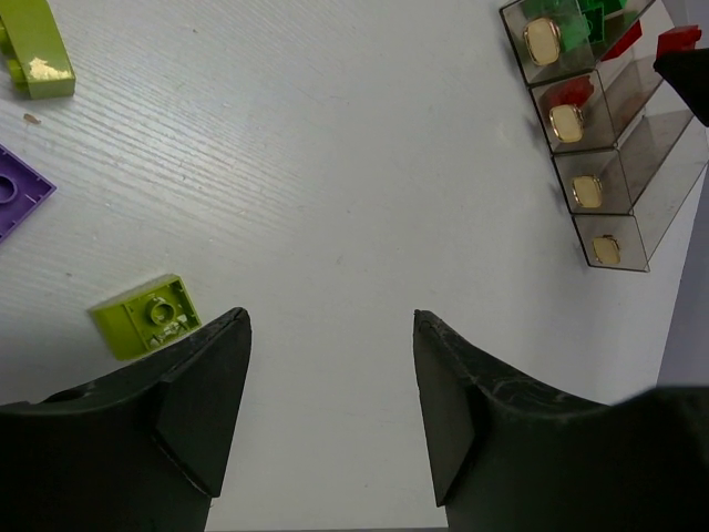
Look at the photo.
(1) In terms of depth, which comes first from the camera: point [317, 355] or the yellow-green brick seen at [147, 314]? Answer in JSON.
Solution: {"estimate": "yellow-green brick seen at [147, 314]"}
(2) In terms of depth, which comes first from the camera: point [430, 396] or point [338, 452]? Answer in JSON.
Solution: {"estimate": "point [430, 396]"}
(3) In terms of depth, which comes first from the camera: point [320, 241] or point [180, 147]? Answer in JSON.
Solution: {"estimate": "point [180, 147]"}
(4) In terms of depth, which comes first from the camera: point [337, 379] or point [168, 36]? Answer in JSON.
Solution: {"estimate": "point [168, 36]"}
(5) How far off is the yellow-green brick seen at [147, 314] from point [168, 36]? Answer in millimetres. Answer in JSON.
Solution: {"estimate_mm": 158}
